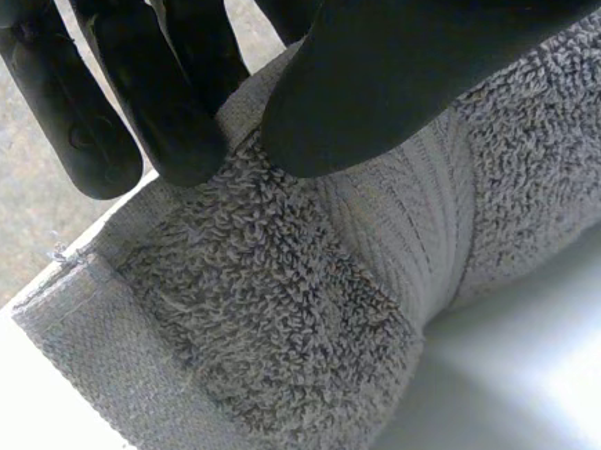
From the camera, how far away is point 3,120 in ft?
2.147

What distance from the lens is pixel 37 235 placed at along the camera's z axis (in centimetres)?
70.4

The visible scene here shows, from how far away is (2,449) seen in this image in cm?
38.8

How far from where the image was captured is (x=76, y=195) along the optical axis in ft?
2.349
